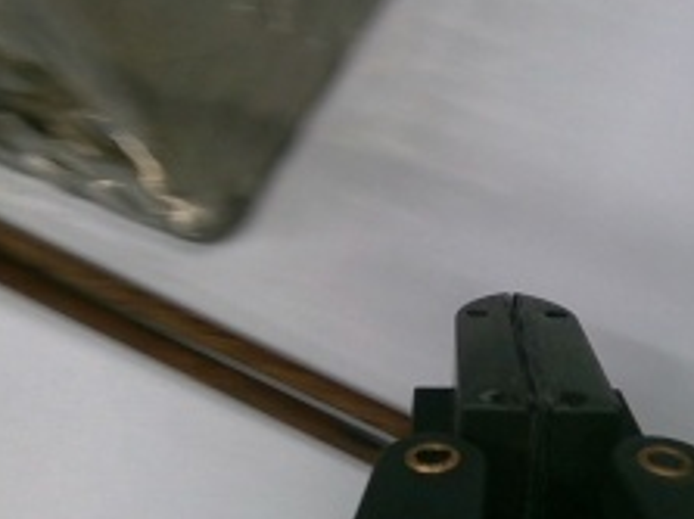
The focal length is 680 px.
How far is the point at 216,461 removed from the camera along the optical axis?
0.136 metres

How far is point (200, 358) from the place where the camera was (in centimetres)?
14.6

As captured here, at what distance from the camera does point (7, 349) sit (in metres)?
0.153

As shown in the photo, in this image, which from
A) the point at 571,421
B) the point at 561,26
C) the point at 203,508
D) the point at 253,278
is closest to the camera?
the point at 571,421

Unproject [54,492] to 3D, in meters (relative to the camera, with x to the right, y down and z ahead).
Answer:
(-0.056, 0.045, 0.137)

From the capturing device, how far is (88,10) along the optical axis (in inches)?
4.13

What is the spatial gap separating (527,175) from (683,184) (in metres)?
0.036

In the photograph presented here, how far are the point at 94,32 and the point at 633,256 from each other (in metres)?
0.110

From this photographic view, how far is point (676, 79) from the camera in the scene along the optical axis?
162mm

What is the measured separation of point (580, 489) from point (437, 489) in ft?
0.062

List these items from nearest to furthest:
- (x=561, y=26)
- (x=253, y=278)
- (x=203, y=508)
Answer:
1. (x=203, y=508)
2. (x=253, y=278)
3. (x=561, y=26)

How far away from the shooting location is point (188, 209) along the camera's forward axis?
5.86 inches

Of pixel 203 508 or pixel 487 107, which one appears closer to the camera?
pixel 203 508

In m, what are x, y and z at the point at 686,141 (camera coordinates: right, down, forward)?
(0.081, -0.028, 0.153)

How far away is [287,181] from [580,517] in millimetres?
111

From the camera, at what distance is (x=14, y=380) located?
0.149 metres

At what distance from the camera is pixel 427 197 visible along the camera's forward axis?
0.513 ft

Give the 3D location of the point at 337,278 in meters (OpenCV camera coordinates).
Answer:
(-0.002, 0.004, 0.150)

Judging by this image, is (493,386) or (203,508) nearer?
(493,386)

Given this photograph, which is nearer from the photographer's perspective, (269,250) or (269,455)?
(269,455)

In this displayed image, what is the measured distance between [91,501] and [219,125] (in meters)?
0.078

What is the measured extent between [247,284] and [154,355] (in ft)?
0.080

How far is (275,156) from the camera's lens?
164 mm
